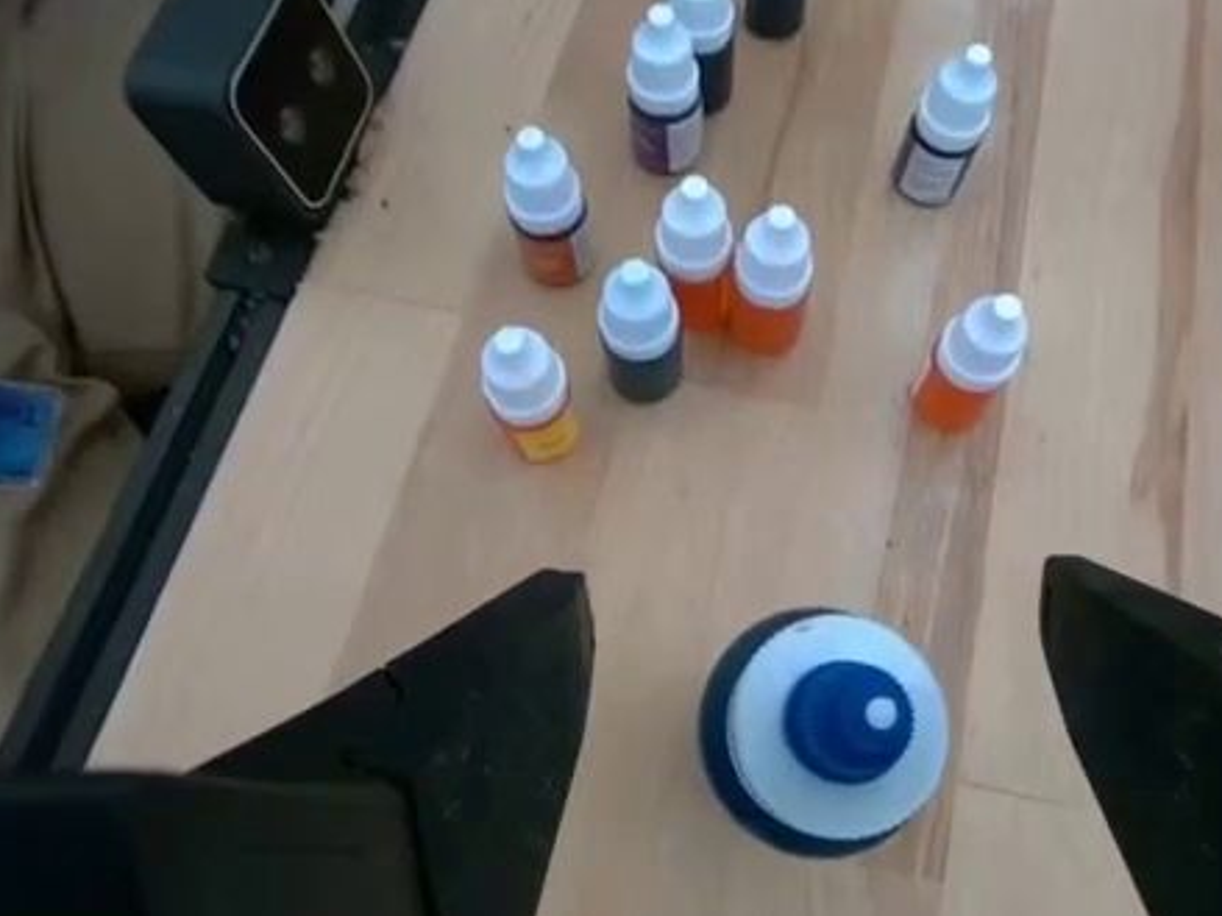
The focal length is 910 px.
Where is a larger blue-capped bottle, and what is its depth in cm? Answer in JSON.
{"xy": [828, 730], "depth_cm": 10.6}
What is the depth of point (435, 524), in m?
0.214
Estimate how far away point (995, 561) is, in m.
0.216
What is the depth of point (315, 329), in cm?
23.0
